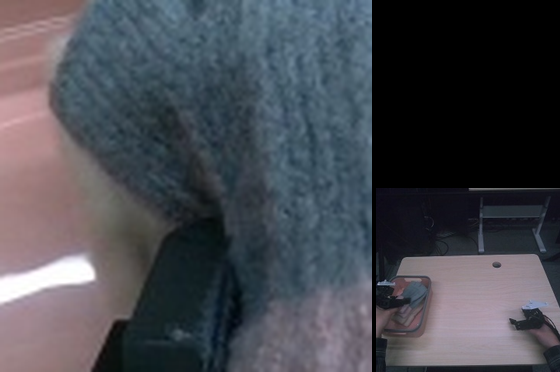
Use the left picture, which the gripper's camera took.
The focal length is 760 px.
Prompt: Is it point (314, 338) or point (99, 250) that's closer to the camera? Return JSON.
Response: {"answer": "point (314, 338)"}

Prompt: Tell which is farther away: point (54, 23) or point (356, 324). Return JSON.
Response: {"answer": "point (54, 23)"}

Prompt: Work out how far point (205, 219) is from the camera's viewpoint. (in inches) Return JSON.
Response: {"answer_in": 4}

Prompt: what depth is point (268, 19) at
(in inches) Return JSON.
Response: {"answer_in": 4}

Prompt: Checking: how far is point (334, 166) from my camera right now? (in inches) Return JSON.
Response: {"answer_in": 3}

